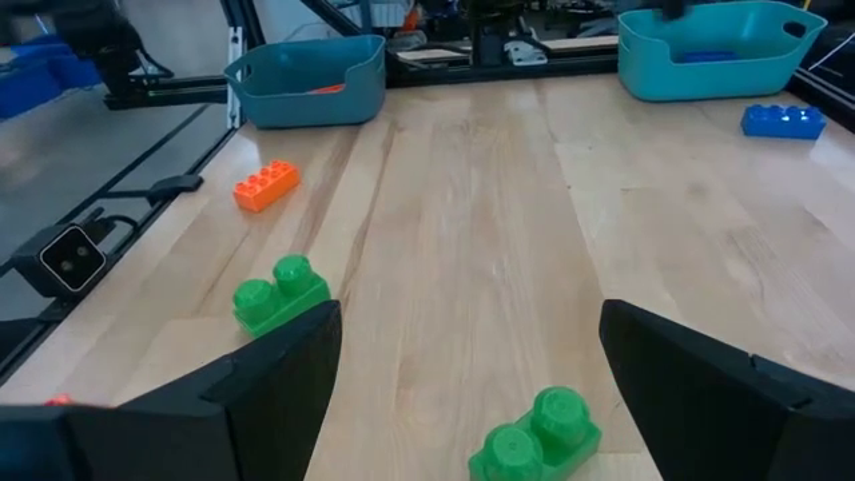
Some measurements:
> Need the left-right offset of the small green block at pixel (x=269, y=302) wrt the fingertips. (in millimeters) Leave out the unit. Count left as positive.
118
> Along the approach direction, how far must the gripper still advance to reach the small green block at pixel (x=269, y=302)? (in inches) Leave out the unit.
6.3
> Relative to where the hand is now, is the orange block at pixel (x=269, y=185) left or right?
left
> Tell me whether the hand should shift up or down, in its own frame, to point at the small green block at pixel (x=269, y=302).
down
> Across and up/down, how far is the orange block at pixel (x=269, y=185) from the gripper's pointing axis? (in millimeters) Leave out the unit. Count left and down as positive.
(169, 39)
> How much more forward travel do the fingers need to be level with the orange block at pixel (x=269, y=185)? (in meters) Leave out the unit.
0.322
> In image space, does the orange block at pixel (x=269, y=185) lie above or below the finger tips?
above
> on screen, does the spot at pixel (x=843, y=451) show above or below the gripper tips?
below
